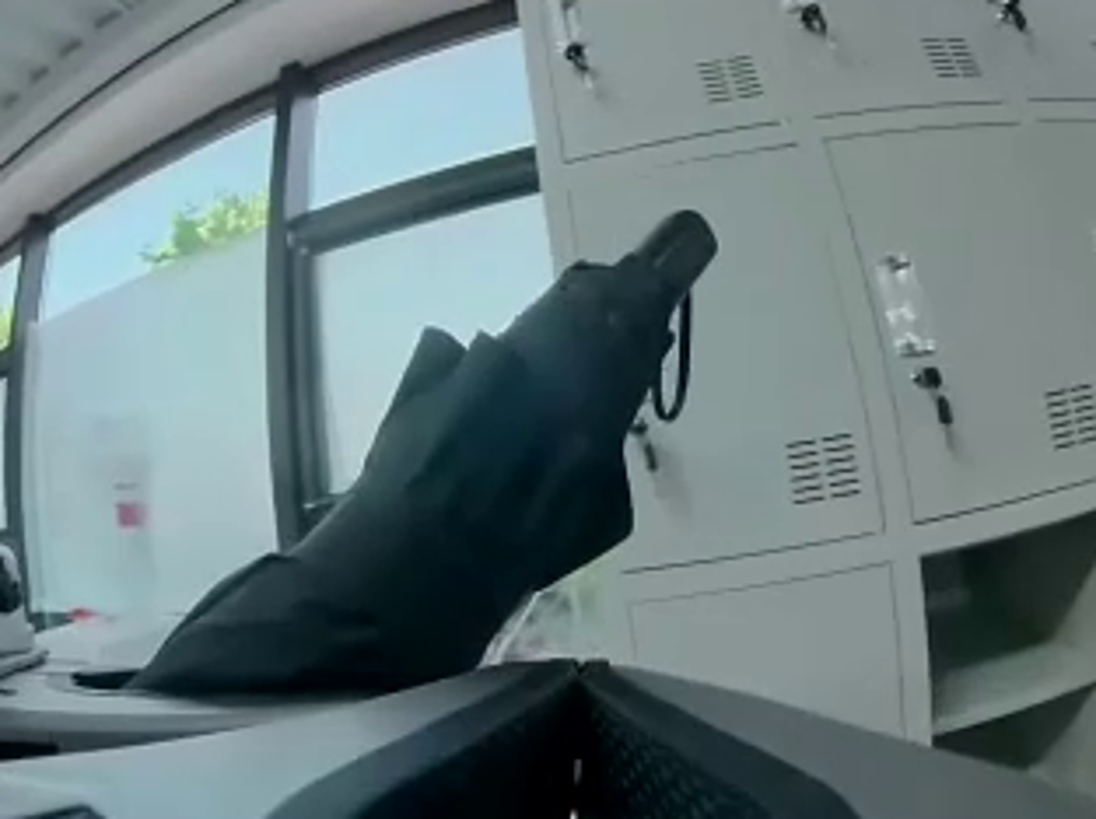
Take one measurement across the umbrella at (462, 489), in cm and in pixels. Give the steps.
Physical size ≈ 6.7 cm
Opposite edges: (383, 423), (565, 576)
Size in pixels = √((565 − 383)² + (576 − 423)²) = 238 px
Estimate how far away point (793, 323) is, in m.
0.498
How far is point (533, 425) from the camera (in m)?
0.144
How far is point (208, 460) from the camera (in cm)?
141.0
